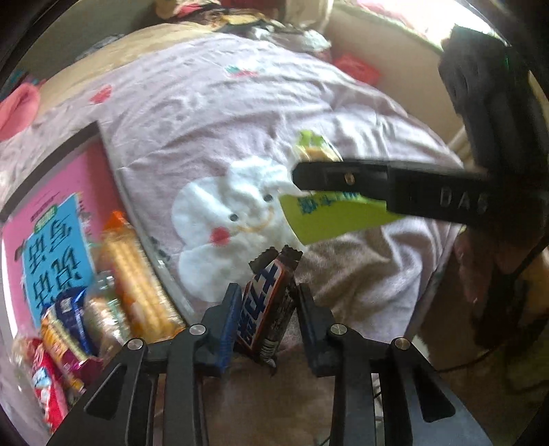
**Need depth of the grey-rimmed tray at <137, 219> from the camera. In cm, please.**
~15.8 centimeters

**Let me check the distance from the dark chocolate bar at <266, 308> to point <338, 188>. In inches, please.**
~3.0 inches

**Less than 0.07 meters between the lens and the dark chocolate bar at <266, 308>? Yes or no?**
no

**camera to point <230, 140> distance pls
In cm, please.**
~18.9 centimeters

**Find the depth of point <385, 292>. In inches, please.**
~6.1 inches

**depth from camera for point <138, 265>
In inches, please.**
~4.4 inches

